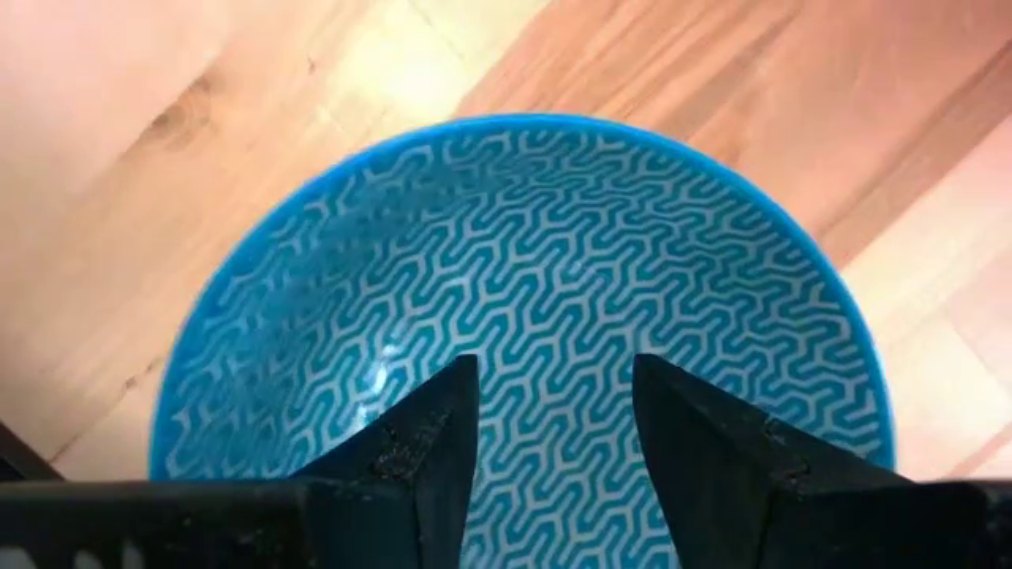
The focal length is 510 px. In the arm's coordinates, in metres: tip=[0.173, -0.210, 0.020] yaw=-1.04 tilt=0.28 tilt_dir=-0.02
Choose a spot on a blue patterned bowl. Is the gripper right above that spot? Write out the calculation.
Blue patterned bowl: at (522, 301)
Where the gripper would land: (527, 343)
Offset right in the image ≈ -0.002 m
Offset up in the image ≈ 0.012 m
Image right, in the arm's axes = (cos(yaw), sin(yaw)) = (cos(-1.04), sin(-1.04)) = (0.506, -0.862)
Image up, in the arm's axes = (-sin(yaw), cos(yaw)) = (0.862, 0.506)
Move = offset right × image right + offset up × image up = -0.002 × (0.506, -0.862) + 0.012 × (0.862, 0.506) = (0.009, 0.008) m
New position = tip + move = (0.173, -0.210) + (0.009, 0.008) = (0.182, -0.202) m
Distance to move = √(0.009² + 0.008²) = 0.012 m
Lined up (within 0.02 m)? 0.012 < 0.02, so yes
